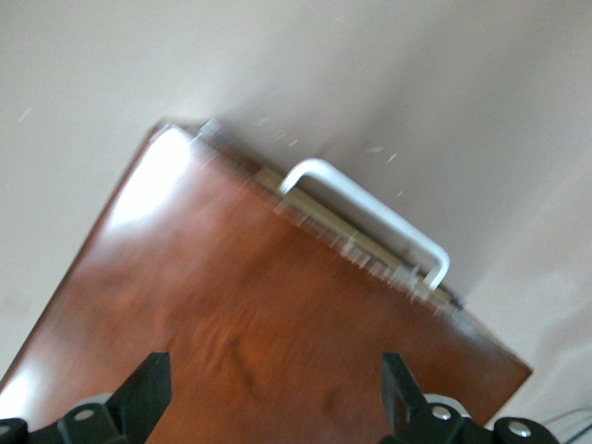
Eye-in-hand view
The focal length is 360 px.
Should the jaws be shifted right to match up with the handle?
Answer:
yes
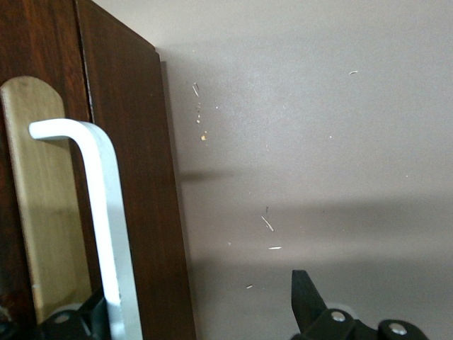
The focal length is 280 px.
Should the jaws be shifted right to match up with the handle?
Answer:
no
